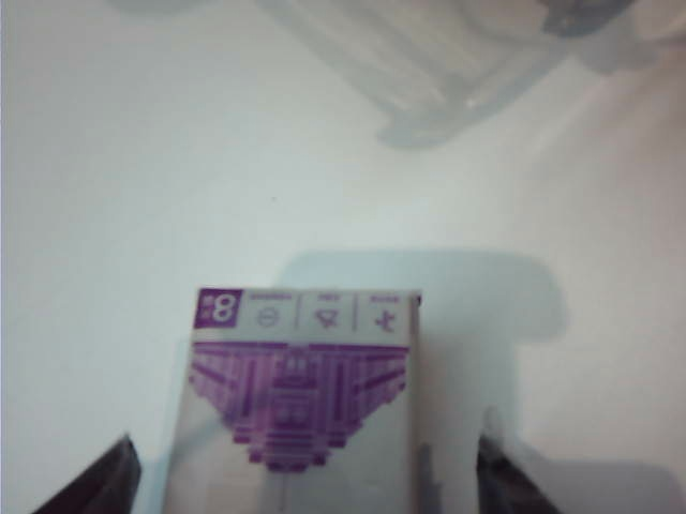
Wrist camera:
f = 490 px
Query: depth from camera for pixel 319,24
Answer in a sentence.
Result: The depth of pixel 319,24 is 18.2 centimetres.
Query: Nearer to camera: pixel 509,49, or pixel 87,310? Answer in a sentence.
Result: Comparing pixel 509,49 and pixel 87,310, the smaller distance from the camera belongs to pixel 87,310.
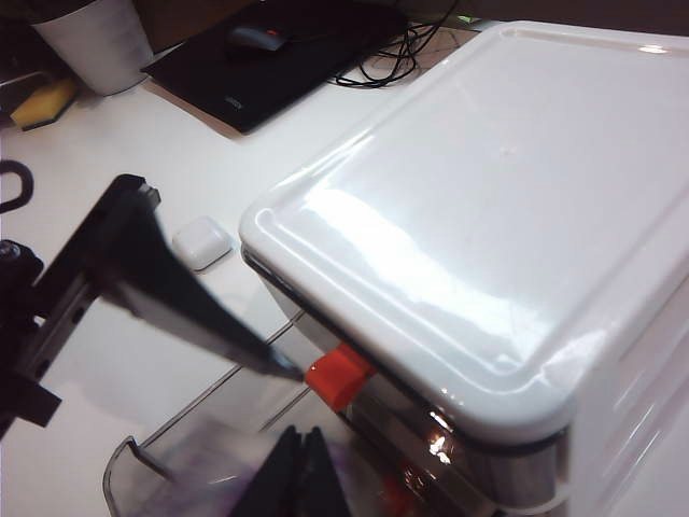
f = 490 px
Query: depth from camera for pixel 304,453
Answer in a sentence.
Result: The depth of pixel 304,453 is 9.3 centimetres.
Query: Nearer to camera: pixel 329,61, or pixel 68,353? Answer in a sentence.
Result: Comparing pixel 329,61 and pixel 68,353, the smaller distance from the camera belongs to pixel 68,353.
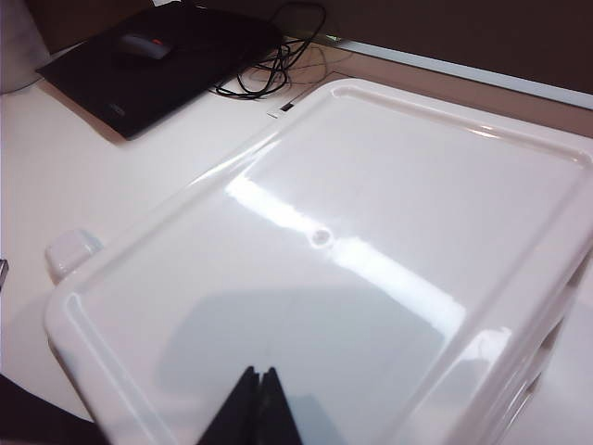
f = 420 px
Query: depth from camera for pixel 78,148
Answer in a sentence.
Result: The depth of pixel 78,148 is 56.1 centimetres.
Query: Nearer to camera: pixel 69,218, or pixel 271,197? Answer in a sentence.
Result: Comparing pixel 69,218 and pixel 271,197, the smaller distance from the camera belongs to pixel 271,197.
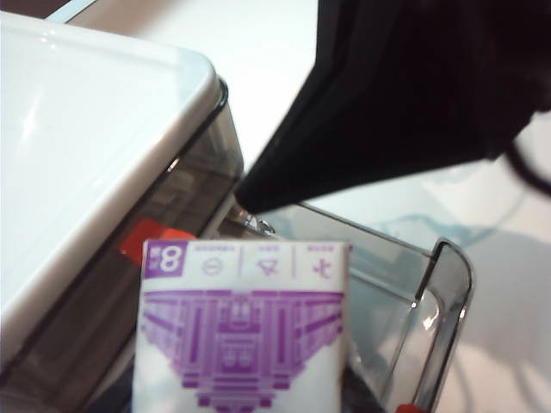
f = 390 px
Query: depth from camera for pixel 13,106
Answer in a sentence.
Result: The depth of pixel 13,106 is 13.2 centimetres.
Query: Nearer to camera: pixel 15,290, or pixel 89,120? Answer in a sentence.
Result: Comparing pixel 15,290 and pixel 89,120, the smaller distance from the camera belongs to pixel 15,290.
